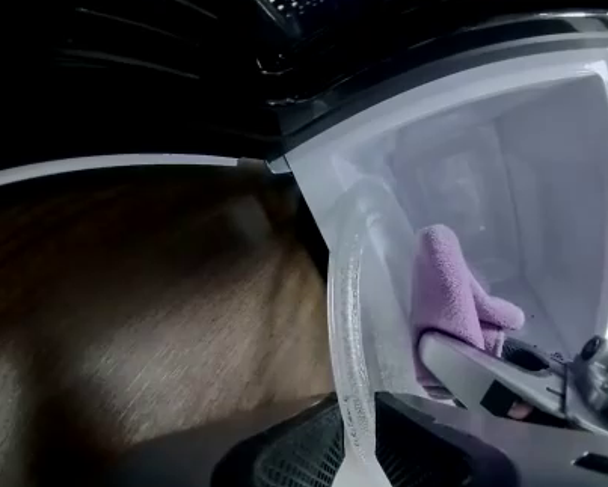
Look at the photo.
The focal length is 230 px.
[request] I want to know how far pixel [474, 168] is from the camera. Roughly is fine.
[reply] 12 in.
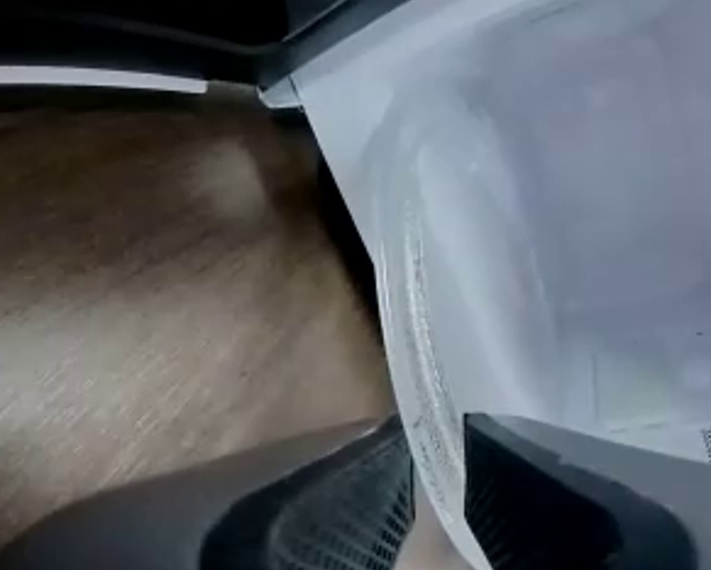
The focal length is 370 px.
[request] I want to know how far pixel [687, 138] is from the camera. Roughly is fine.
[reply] 9 in.
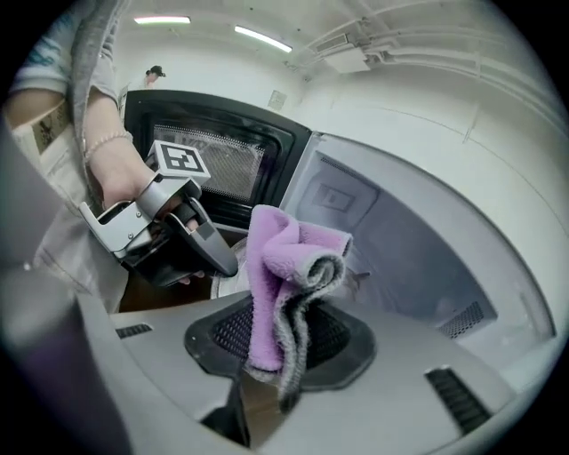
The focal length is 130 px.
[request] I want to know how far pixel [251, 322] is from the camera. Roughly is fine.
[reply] 3 in.
